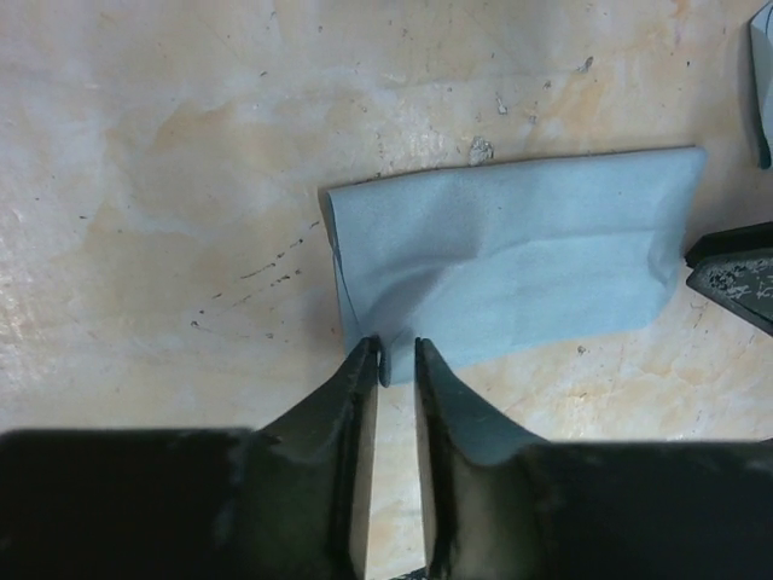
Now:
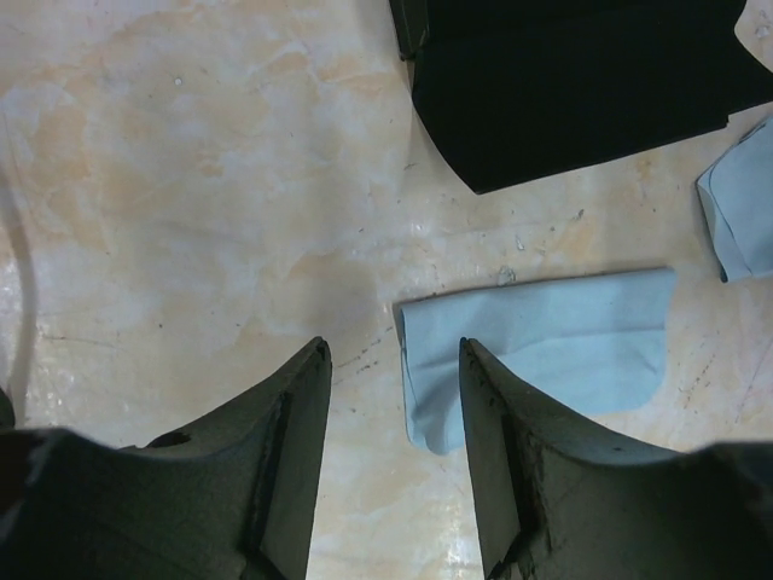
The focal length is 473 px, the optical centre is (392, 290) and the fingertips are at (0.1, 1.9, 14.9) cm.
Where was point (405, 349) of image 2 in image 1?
[338, 252]
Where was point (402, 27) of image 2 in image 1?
out of view
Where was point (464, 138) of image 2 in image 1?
out of view
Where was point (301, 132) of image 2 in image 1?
out of view
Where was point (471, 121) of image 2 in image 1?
out of view
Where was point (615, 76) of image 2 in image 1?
out of view
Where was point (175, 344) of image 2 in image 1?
out of view
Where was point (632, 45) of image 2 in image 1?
out of view
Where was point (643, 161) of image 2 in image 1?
out of view
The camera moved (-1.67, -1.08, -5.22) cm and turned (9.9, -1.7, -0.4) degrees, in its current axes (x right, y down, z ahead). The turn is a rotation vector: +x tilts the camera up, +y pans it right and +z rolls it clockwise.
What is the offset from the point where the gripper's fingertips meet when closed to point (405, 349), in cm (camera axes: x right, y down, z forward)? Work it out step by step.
Same point in image 1: (338, 252)
Lens distortion: small
With the camera's turn undone = (338, 252) rotated by (-9.9, 1.7, 0.4) degrees = (352, 334)
Disparity in x = 352 - 405 = -53 px
Pixels from centre = 352 - 392 = -40 px
Depth = (focal length · move right - pixels from centre · move ahead) / disparity = (473 · (-1.67) - (-40) · (-5.22)) / (-53) = (-789.91 - 208.8) / (-53) = -998.71 / (-53) = 18.8 cm
Right of the camera = (x - centre x) · depth / focal length = (405 - 392) · 18.8 / 473 = 0.5 cm
Down from the camera = (y - centre y) · depth / focal length = (349 - 290) · 18.8 / 473 = 2.3 cm
Offset = (right, down, depth) - fingertips = (0.5, 2.3, 18.8) - (0.1, 1.9, 14.9) = (0.4, 0.4, 3.9) cm
Is that point where the fingertips would close? no
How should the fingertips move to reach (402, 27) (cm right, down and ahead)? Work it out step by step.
Same point in image 1: out of view, so can't triangulate
Depth by eye ≈ 16.1 cm
Right of the camera ≈ 0.3 cm
Down from the camera ≈ -9.1 cm
Offset = (right, down, depth) - fingertips = (0.3, -9.1, 16.1) - (0.1, 1.9, 14.9) = (0.2, -11.0, 1.2) cm
Is that point where the fingertips would close? no
